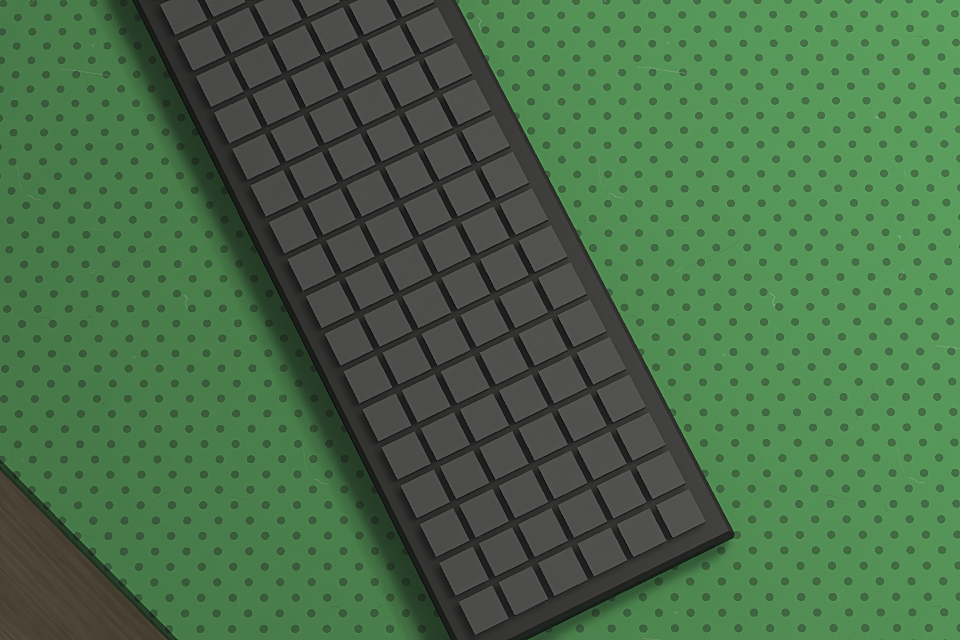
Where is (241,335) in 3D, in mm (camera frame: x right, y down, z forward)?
(-106, 7, 1584)

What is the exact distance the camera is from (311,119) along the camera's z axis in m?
1.595

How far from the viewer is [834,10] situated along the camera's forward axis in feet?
5.313

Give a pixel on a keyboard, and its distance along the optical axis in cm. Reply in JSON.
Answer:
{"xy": [443, 303], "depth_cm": 156.9}

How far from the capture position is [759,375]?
5.171ft

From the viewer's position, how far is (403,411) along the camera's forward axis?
1.557m

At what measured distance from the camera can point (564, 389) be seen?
1558 millimetres

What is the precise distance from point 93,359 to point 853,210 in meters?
0.345

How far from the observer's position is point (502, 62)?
161.5cm

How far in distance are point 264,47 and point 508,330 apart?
171 mm

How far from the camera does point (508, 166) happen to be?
5.200 feet

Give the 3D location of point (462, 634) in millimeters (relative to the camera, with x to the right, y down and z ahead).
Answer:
(-8, 135, 1534)

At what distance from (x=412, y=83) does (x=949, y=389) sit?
274 mm

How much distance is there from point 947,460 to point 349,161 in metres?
0.295

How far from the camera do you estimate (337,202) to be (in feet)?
5.190
